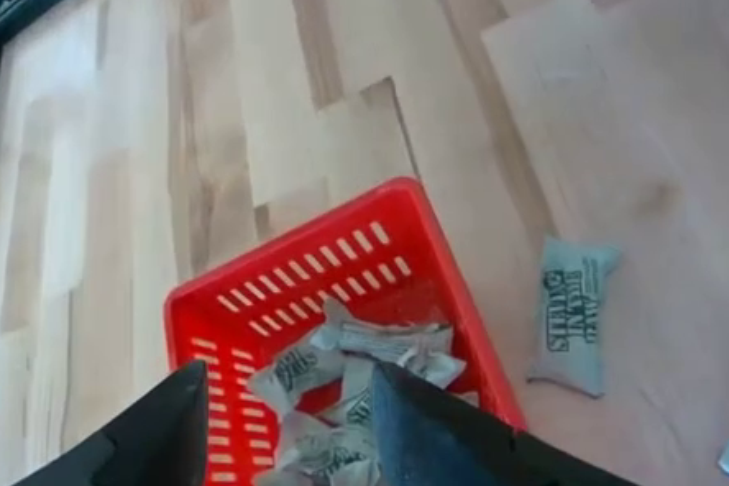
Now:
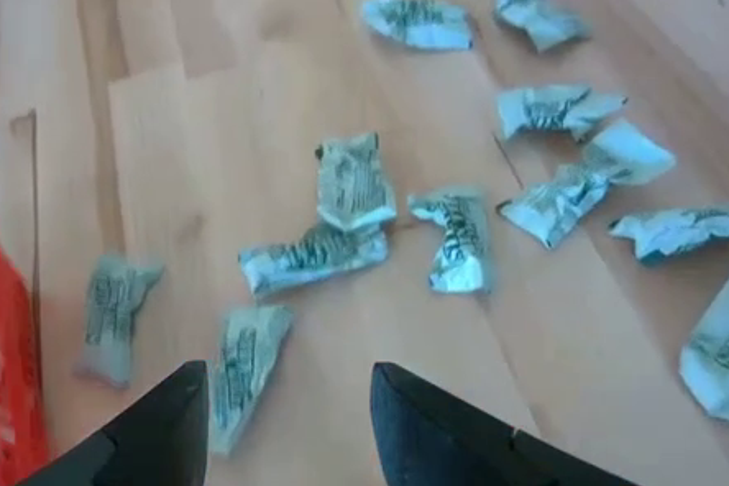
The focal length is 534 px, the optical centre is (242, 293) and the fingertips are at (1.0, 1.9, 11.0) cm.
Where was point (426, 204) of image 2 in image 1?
out of view
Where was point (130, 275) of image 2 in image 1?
[590, 264]
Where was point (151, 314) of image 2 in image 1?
[617, 309]
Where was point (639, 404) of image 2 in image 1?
out of view
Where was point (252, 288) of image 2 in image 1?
out of view
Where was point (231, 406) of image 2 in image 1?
out of view
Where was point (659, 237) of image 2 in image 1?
out of view
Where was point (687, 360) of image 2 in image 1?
out of view
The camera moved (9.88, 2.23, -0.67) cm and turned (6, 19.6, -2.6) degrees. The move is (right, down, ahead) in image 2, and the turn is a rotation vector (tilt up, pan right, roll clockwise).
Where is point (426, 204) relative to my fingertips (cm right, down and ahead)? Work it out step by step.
Same point in image 1: out of view, so can't triangulate
Depth by eye ≈ 20.8 cm
Right of the camera = (x − centre x) × depth / focal length = (426 − 242) × 20.8 / 534 = 7.2 cm
Down from the camera = (y − centre y) × depth / focal length = (204 − 293) × 20.8 / 534 = -3.5 cm
From the fingertips = (right, down, depth) − fingertips = (7.2, -3.5, 20.8) − (1.0, 1.9, 11.0) = (6.2, -5.4, 9.8) cm
Between the fingers? no
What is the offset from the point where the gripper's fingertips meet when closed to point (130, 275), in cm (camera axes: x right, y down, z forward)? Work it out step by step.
Same point in image 1: (590, 264)
Lens distortion: small
Without the rotation = (590, 264) rotated by (-6, -19.6, 2.6) degrees = (370, 330)
Disparity in x = 370 − 130 = 240 px
Pixels from centre = 370 − 242 = 128 px
Depth = (focal length × move right − pixels from centre × move ahead) / disparity = (534 × 9.88 − 128 × (-0.67)) / 240 = (5275.92 − (-85.76)) / 240 = 5361.68 / 240 = 22.3 cm
Right of the camera = (x − centre x) × depth / focal length = (130 − 242) × 22.3 / 534 = -4.7 cm
Down from the camera = (y − centre y) × depth / focal length = (275 − 293) × 22.3 / 534 = -0.8 cm
From the fingertips = (right, down, depth) − fingertips = (-4.7, -0.8, 22.3) − (1.0, 1.9, 11.0) = (-5.7, -2.7, 11.3) cm
Between the fingers? no
